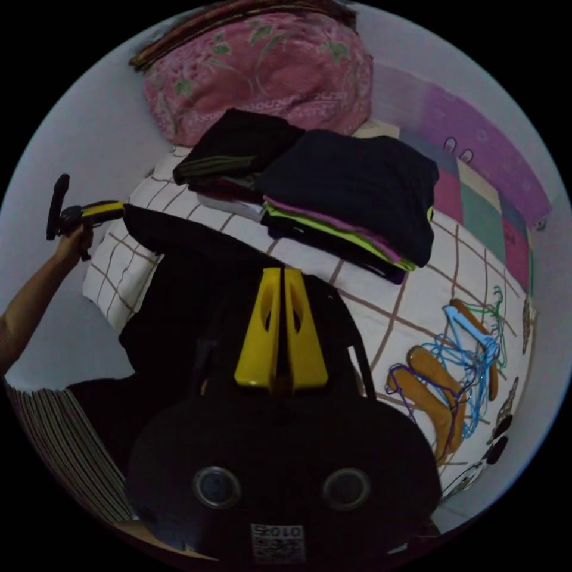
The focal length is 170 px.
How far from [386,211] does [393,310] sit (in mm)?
335

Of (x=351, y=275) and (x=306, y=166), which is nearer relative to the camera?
(x=306, y=166)

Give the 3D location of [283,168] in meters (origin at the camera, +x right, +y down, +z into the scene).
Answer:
(-0.002, -0.328, 0.376)

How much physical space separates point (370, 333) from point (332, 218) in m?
0.363

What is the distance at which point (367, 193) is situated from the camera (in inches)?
12.20

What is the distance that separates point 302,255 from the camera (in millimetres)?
579

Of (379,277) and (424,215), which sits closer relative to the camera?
(424,215)

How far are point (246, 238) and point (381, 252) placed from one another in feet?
1.543

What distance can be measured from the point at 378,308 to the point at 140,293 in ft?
3.268

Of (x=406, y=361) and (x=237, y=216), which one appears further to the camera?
(x=237, y=216)

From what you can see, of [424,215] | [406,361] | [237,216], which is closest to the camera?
[424,215]

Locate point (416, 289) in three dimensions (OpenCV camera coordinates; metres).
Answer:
(0.478, -0.014, 0.500)

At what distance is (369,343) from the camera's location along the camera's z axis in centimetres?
47.6

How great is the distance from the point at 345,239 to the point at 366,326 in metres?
0.276

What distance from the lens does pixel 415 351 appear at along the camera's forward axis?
1.378ft

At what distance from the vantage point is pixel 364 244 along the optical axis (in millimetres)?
407

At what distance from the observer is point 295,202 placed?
0.385 metres

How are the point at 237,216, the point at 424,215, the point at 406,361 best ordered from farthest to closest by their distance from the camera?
the point at 237,216
the point at 406,361
the point at 424,215

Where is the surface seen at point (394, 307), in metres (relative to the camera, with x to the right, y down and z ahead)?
(0.372, 0.049, 0.495)

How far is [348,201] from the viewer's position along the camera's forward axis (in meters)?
0.320

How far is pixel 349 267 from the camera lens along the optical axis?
1.809 feet

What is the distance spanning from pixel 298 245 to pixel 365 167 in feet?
1.119

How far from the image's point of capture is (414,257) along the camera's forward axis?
1.022 ft
